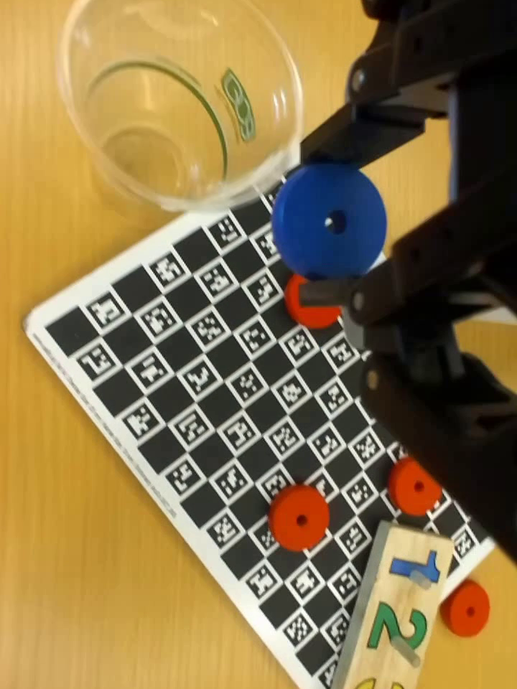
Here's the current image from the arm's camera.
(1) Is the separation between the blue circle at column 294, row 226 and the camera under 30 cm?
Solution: Yes
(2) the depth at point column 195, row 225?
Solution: 29.4 cm
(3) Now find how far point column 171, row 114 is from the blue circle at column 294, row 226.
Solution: 18.2 cm
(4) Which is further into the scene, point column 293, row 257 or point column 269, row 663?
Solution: Point column 269, row 663
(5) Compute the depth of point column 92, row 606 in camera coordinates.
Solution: 29.0 cm
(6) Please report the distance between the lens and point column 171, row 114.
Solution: 30.0 cm
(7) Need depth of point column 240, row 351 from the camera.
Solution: 30.6 cm
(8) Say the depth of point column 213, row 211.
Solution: 29.7 cm
